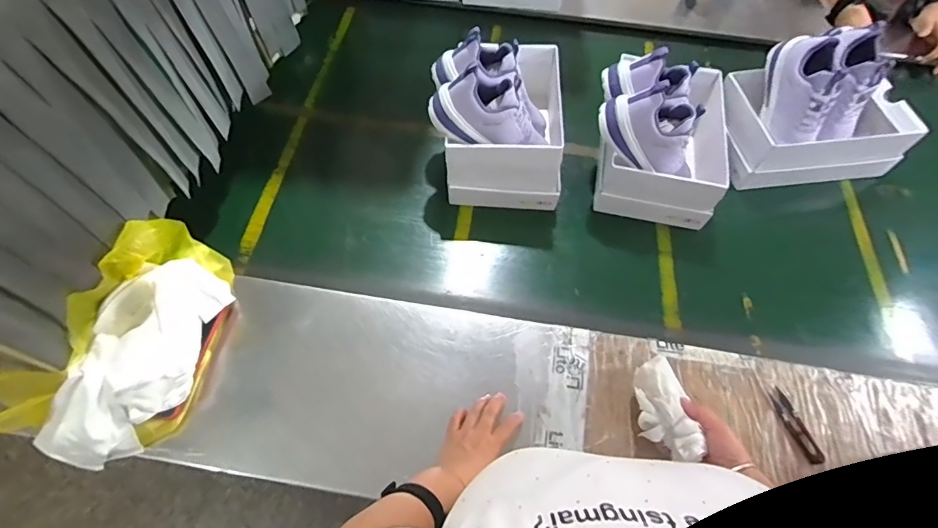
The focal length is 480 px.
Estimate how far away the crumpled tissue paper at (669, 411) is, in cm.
60.8
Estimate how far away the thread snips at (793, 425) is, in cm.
64.5
